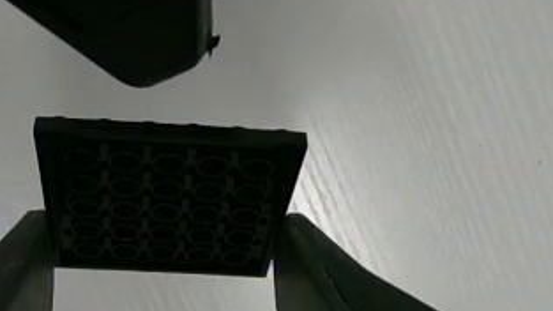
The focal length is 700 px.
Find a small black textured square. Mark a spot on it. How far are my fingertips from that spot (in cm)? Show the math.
Where the fingertips would meet: pixel (167, 228), depth ≈ 14.9 cm
Small black textured square: pixel (142, 197), depth ≈ 13.5 cm
Ahead = object depth - fingertip depth = 13.5 - 14.9 = -1.4 cm
Right of the fingertips ≈ -0.5 cm
Down from the fingertips ≈ -0.8 cm
Total distance = √(ahead² + right² + down²) = √((-1.4)² + (-0.5)² + (-0.8)²) = 1.7 cm
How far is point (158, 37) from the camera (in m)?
0.082
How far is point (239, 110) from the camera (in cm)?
27.0
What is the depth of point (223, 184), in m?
0.130
